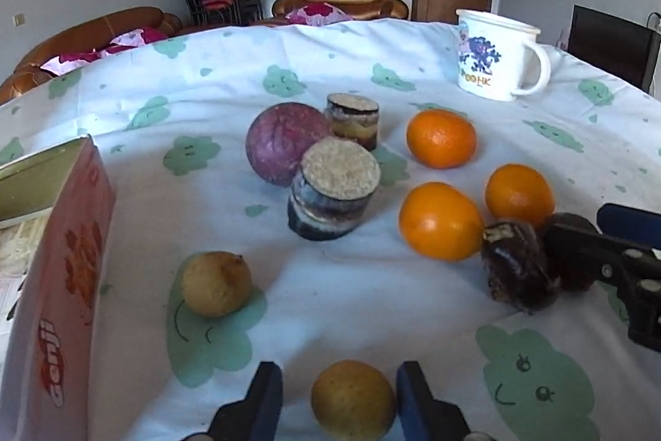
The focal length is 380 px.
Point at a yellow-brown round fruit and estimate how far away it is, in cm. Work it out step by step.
Pixel: (353, 401)
Edges: (335, 438), (371, 366)
Apparent size = sqrt((371 - 335)**2 + (438 - 366)**2) = 80 px
Real size ~ 2.3 cm
Distance = focal length * real size / apparent size = 380 * 2.3 / 80 = 10.9 cm
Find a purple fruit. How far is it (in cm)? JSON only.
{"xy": [281, 133], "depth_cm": 18.5}
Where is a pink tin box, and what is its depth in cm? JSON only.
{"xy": [35, 435], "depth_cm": 7.6}
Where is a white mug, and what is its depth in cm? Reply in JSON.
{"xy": [494, 47], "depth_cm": 31.8}
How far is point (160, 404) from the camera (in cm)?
11.8
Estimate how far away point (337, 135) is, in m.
0.240
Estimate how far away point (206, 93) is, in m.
0.336
